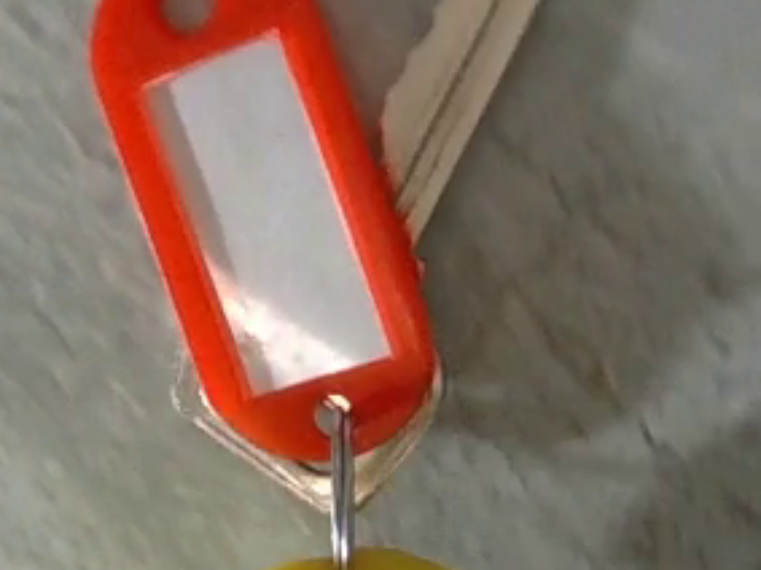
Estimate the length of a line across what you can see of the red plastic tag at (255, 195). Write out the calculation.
True span ≈ 2.2 cm
Edges: (149, 234), (371, 153)
Span in pixels = sqrt((371 - 149)^2 + (234 - 153)^2) = 236 px
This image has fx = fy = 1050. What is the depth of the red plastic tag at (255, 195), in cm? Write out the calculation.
Distance = focal length * true span / span in pixels = 1050 * 2.2 / 236 = 9.8 cm
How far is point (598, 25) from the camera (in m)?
0.090
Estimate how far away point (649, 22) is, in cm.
8.9
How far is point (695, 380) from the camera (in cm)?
9.4
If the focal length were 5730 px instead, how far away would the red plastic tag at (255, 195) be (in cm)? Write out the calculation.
Distance = focal length * true span / span in pixels = 5730 * 2.2 / 236 = 53.4 cm
